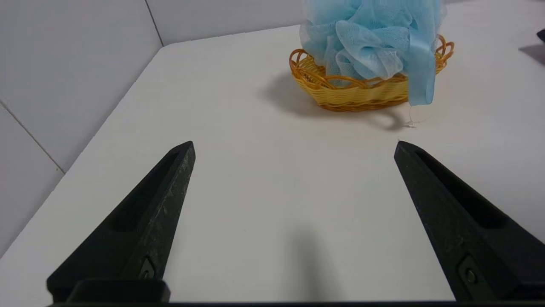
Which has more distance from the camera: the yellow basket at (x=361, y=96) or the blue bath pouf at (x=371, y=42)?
yellow basket
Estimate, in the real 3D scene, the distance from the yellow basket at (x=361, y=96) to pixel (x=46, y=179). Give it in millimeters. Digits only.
350
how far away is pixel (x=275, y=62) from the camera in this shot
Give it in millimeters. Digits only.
461
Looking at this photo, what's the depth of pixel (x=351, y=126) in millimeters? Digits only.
306
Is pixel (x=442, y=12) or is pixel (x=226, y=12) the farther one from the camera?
pixel (x=226, y=12)
